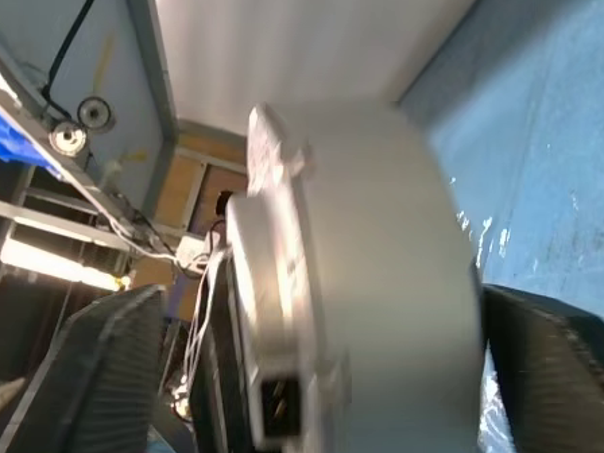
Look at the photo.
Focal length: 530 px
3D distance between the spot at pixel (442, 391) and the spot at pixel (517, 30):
51.0 centimetres.
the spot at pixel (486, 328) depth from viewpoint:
8.6 centimetres.
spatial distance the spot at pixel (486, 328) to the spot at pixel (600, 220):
25.9 centimetres.
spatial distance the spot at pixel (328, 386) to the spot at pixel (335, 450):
1.1 centimetres.
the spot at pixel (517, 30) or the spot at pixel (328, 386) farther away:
The spot at pixel (517, 30).
